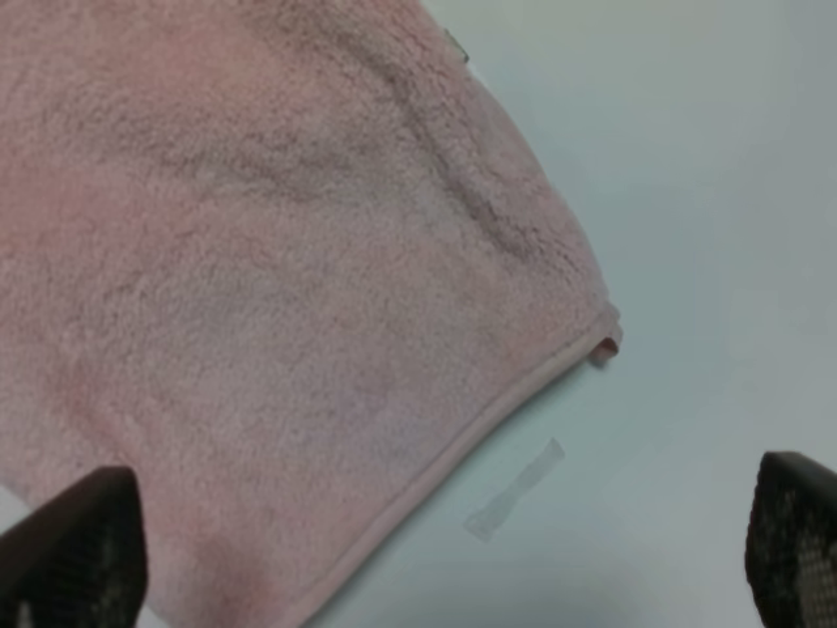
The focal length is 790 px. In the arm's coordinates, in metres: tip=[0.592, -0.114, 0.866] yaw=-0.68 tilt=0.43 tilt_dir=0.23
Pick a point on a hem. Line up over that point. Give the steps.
Hem: pixel (523, 391)
Where the gripper would land: (318, 404)
Offset right in the image ≈ 0.058 m
Offset up in the image ≈ 0.002 m
Image right, in the arm's axes = (cos(yaw), sin(yaw)) = (cos(-0.68), sin(-0.68)) = (0.778, -0.629)
Image up, in the arm's axes = (-sin(yaw), cos(yaw)) = (0.629, 0.778)
Move = offset right × image right + offset up × image up = 0.058 × (0.778, -0.629) + 0.002 × (0.629, 0.778) = (0.046, -0.035) m
New position = tip + move = (0.592, -0.114) + (0.046, -0.035) = (0.638, -0.149) m
Length of the move = √(0.046² + (-0.035)²) = 0.058 m
Already lined up (within 0.02 m)? 0.058 ≥ 0.02, so no
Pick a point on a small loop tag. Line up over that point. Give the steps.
Small loop tag: pixel (603, 349)
Where the gripper would land: (318, 404)
Offset right in the image ≈ 0.092 m
Offset up in the image ≈ 0.012 m
Image right, in the arm's axes = (cos(yaw), sin(yaw)) = (cos(-0.68), sin(-0.68)) = (0.778, -0.629)
Image up, in the arm's axes = (-sin(yaw), cos(yaw)) = (0.629, 0.778)
Move = offset right × image right + offset up × image up = 0.092 × (0.778, -0.629) + 0.012 × (0.629, 0.778) = (0.079, -0.049) m
New position = tip + move = (0.592, -0.114) + (0.079, -0.049) = (0.671, -0.163) m
Length of the move = √(0.079² + (-0.049)²) = 0.093 m
Already lined up (within 0.02 m)? 0.093 ≥ 0.02, so no
